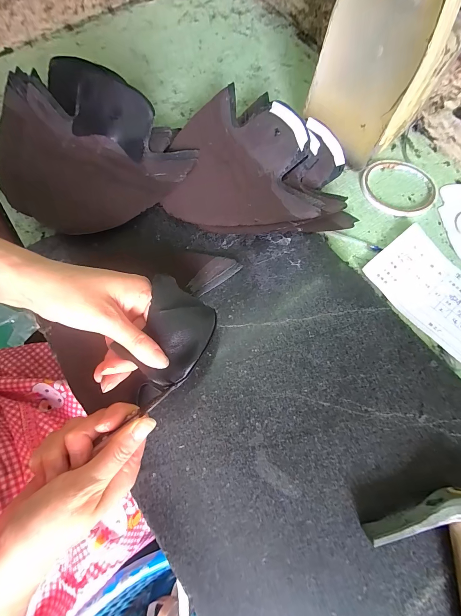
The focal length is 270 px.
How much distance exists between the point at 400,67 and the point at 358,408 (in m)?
0.331

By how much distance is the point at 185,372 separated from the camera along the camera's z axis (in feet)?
0.731

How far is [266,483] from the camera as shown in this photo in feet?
0.766

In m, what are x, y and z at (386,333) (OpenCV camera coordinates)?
(0.155, 0.025, 0.271)

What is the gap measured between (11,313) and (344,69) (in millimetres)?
1296

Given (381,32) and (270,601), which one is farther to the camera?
(381,32)

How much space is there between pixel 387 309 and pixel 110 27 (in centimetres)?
61.1

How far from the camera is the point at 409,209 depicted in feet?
1.123

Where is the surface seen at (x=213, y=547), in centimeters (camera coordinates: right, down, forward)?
(-1.4, 19.4, 22.1)

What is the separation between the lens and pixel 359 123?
12.66 inches

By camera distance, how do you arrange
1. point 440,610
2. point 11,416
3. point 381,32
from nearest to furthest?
point 440,610 < point 381,32 < point 11,416

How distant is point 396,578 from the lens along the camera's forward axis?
0.212 metres

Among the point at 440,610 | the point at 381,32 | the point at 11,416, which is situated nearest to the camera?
the point at 440,610

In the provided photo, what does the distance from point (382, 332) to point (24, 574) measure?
0.325 m

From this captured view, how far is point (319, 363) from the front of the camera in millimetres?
264

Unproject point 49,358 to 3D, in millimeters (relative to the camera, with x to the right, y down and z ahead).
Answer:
(-245, 69, 370)

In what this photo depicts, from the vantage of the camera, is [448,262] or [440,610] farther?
[448,262]

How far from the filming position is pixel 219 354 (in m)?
0.267

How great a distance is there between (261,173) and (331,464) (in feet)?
1.004

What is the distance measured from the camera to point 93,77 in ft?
0.971

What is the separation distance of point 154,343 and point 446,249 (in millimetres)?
351

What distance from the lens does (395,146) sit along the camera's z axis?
14.77 inches

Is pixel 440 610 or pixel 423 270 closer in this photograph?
pixel 440 610
